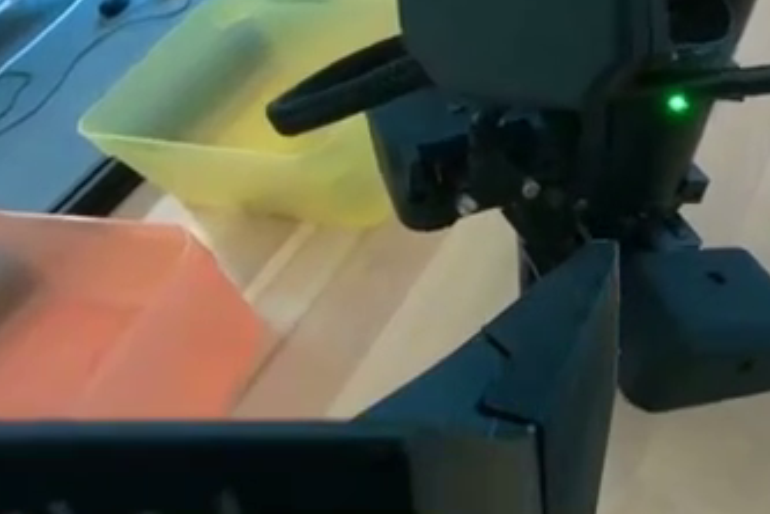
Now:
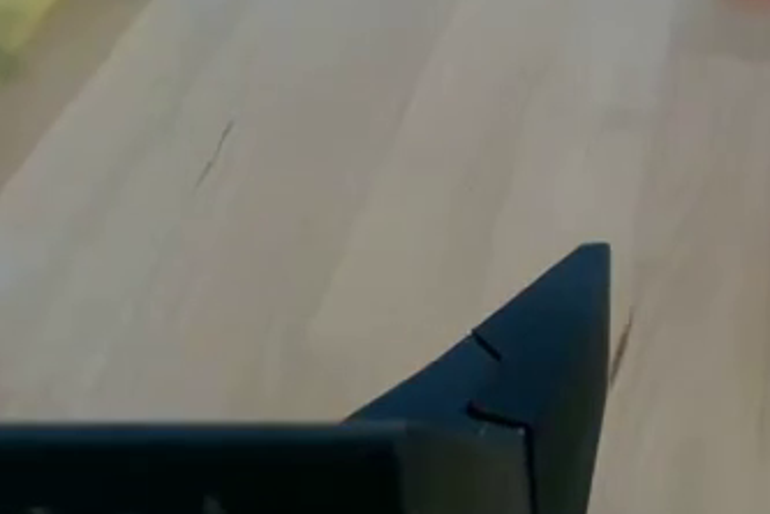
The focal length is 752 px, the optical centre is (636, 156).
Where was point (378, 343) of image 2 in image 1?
[697, 488]
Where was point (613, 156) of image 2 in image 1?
out of view
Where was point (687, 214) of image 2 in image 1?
out of view
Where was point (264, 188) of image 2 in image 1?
hidden
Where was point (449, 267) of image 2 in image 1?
[761, 426]
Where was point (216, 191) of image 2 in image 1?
hidden
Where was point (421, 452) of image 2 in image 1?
on the gripper
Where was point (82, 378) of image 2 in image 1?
hidden
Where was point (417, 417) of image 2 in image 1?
on the gripper
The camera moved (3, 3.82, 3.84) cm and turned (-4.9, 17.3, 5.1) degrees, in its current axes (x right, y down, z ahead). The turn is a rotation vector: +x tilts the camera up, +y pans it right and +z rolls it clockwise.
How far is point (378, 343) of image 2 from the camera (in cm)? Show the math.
Same point in image 1: (697, 488)
Lens distortion: small
Without the rotation = (697, 488) rotated by (4.9, -17.3, -5.1) degrees = (495, 421)
Disparity in x = 495 - 378 = 117 px
Pixels from centre = 495 - 636 = -141 px
Depth = (focal length * move right - pixels from centre * move ahead) / disparity = (752 * 3 - (-141) * 3.84) / 117 = (2256 - (-541.44)) / 117 = 2797.44 / 117 = 23.9 cm
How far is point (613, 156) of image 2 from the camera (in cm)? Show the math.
Same point in image 1: out of view, so can't triangulate
Estimated depth ≈ 27.1 cm
